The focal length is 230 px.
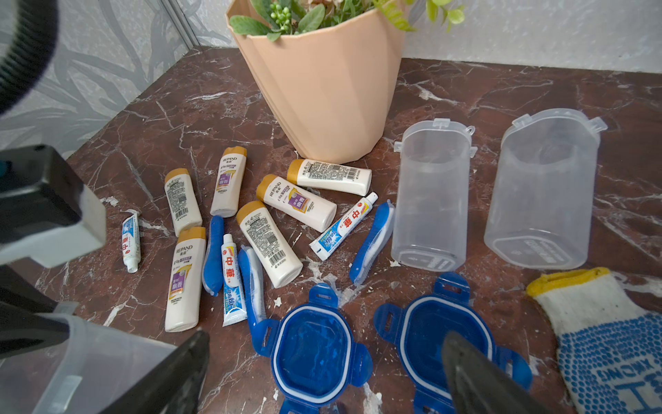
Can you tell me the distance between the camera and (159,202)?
1.287 feet

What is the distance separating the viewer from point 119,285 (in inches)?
12.81

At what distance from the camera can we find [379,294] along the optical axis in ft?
0.85

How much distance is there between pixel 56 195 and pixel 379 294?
0.26 metres

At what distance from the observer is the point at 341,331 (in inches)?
9.67

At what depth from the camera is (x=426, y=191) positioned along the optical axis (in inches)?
9.38

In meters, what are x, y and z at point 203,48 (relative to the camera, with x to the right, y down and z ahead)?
(-0.345, -0.429, 0.672)

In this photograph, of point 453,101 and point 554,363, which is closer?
point 554,363

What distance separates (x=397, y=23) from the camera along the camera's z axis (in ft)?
0.66

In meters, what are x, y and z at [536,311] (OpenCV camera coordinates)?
(0.208, 0.093, 0.226)

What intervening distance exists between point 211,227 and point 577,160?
41.5 centimetres

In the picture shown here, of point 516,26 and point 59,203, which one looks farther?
point 516,26

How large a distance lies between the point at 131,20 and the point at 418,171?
2.619 feet

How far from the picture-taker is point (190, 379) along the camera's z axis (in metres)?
0.08

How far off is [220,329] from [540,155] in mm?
384

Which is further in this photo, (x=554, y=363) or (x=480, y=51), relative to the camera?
(x=480, y=51)

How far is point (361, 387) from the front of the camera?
8.66 inches
